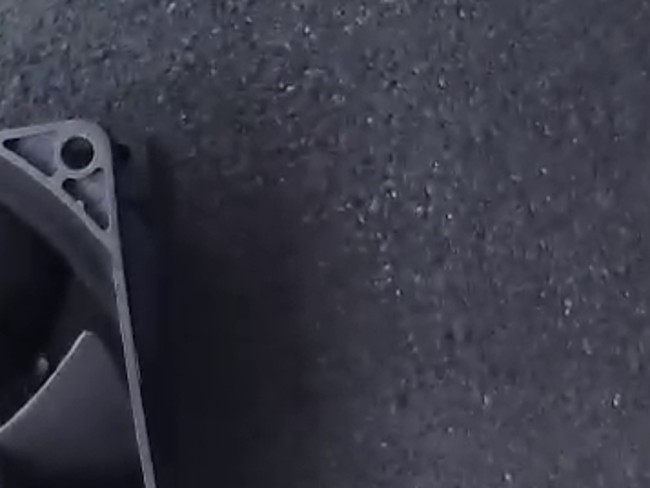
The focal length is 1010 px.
### what's the real distance the spot at <279, 122> to the spot at <113, 467>
[inches] Return JSON.
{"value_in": 2.5}

### what's the real distance the spot at <641, 141> to the spot at <130, 183>
[inches] Return JSON.
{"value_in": 3.4}

### what's the real distance the spot at <192, 314> to the spot at <144, 64>
[inches] Return JSON.
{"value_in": 1.7}

### Which is nearer to us in this shot, the spot at <113, 467> or the spot at <192, 314>? Return JSON.
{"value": "spot at <113, 467>"}

